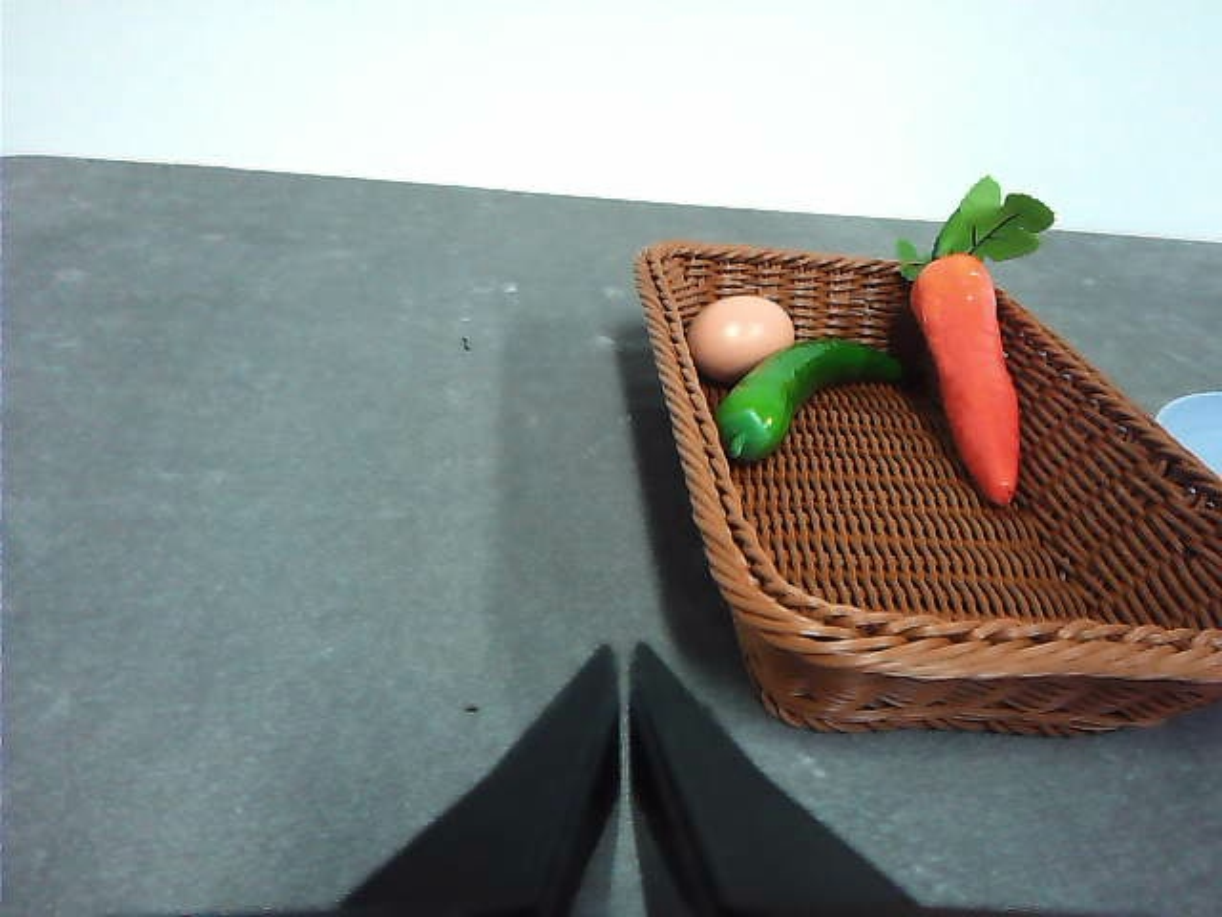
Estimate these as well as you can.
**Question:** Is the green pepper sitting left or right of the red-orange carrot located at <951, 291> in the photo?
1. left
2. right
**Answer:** 1.

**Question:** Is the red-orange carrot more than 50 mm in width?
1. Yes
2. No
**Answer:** 2.

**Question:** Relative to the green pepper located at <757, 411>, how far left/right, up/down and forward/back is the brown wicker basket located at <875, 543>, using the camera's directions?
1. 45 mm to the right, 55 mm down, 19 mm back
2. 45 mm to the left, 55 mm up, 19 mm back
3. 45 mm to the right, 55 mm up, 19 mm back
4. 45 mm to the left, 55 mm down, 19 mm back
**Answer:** 1.

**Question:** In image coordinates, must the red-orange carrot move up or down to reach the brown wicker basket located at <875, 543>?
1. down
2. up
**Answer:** 1.

